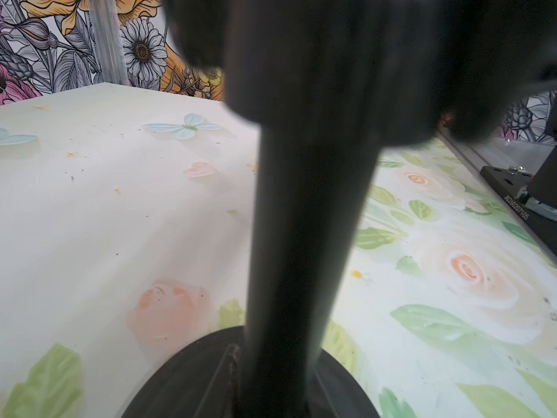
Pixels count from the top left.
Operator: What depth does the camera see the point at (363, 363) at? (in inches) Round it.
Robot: approximately 6 inches
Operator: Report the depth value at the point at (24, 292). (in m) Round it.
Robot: approximately 0.15 meters
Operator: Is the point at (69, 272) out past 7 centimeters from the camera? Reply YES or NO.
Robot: YES
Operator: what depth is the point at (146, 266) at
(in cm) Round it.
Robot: approximately 18 centimeters
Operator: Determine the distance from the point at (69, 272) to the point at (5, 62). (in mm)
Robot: approximately 492 millimeters
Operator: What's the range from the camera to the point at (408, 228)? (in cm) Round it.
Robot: approximately 25 centimeters
